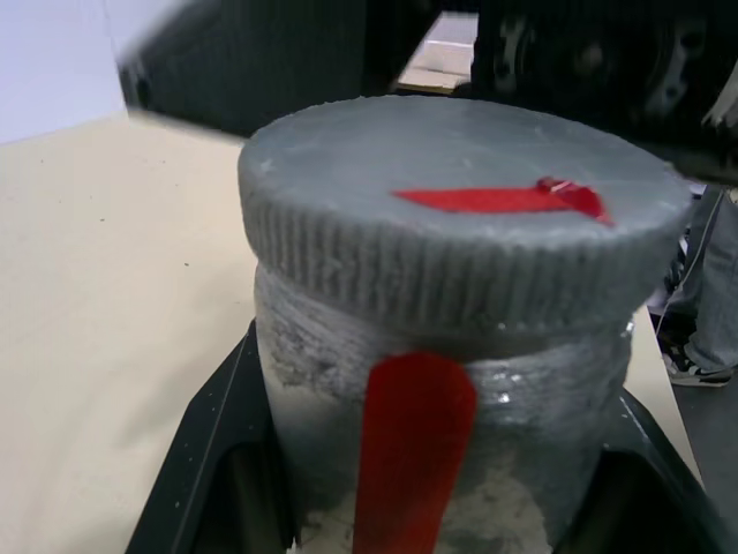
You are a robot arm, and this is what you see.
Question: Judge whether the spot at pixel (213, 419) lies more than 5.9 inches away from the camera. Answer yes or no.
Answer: no

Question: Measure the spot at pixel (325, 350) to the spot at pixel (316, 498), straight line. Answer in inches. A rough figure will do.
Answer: 1 inch

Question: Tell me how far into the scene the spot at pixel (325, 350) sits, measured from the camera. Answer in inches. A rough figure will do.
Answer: 2 inches

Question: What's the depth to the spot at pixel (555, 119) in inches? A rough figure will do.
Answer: 3 inches

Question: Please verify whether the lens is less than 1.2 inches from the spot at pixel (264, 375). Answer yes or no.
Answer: no

